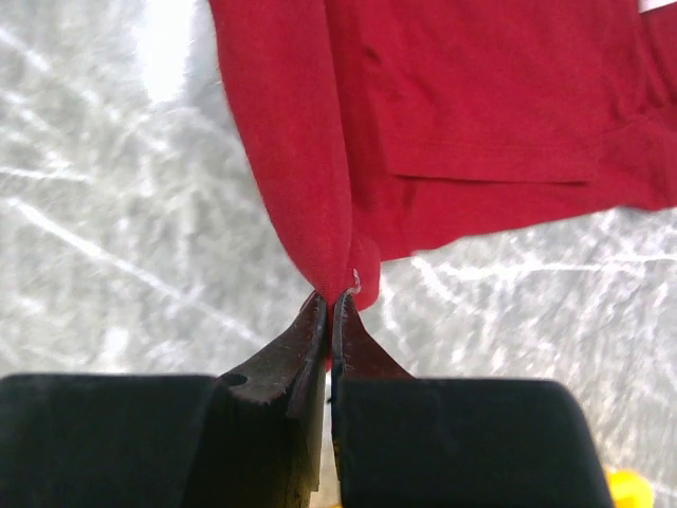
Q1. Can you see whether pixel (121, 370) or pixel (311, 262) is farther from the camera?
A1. pixel (121, 370)

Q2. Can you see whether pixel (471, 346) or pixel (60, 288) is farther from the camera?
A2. pixel (471, 346)

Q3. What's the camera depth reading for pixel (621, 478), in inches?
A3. 11 inches

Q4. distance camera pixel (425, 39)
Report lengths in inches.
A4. 10 inches

